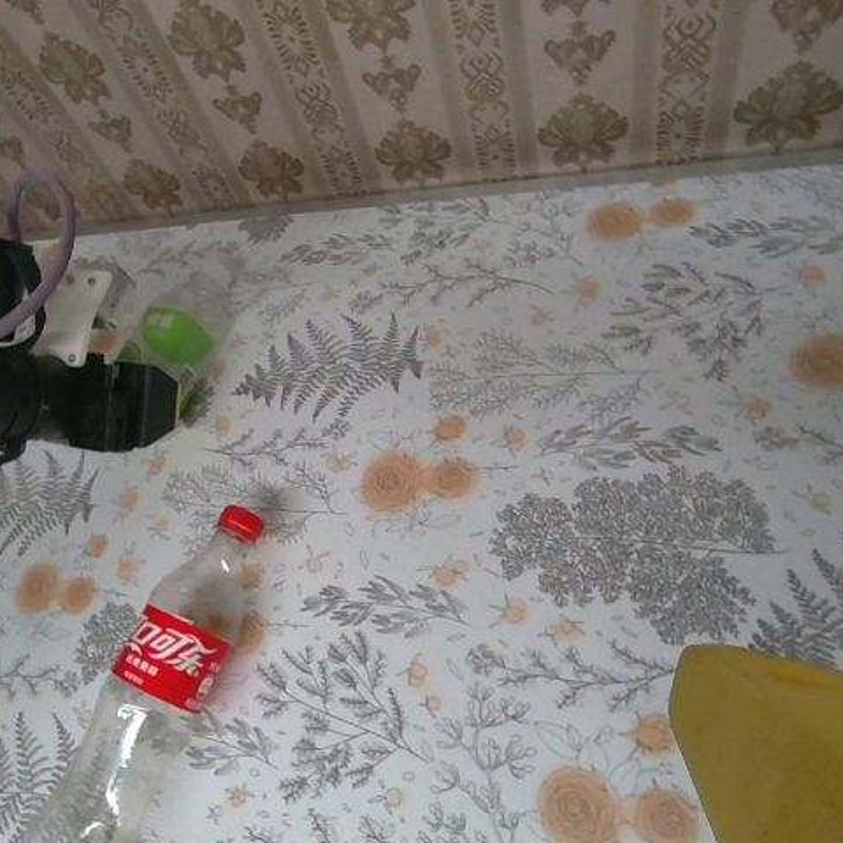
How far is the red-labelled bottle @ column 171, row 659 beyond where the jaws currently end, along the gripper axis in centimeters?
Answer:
23.8
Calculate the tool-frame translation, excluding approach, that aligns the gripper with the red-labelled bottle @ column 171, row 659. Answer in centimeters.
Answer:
8.9 left, then 22.7 down
